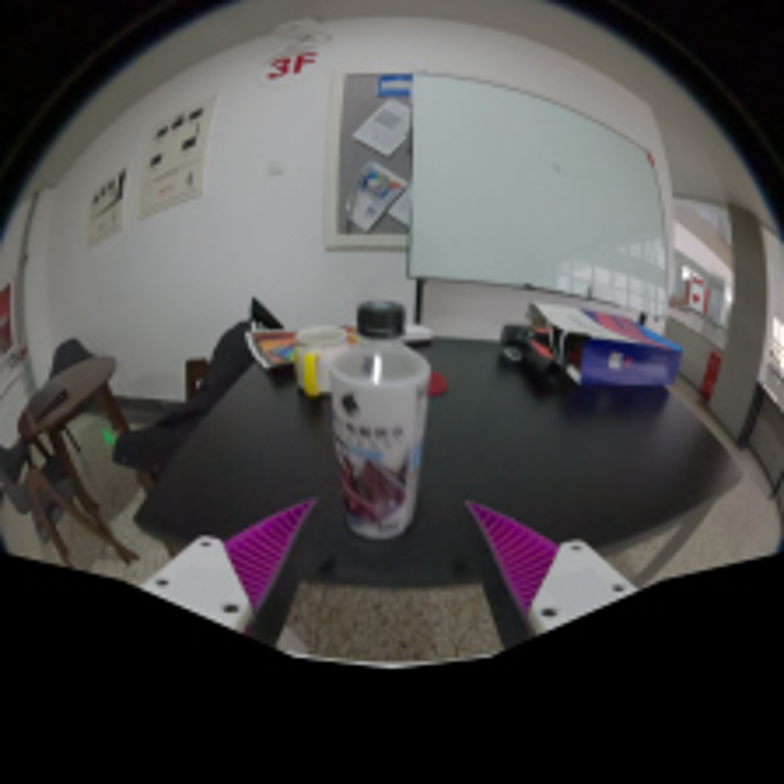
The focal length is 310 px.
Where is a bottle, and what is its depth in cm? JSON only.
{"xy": [379, 386], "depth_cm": 17.7}
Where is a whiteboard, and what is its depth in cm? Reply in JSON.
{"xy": [509, 187], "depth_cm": 82.1}
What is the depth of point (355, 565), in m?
0.219
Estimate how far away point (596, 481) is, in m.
0.298
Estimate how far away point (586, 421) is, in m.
0.418
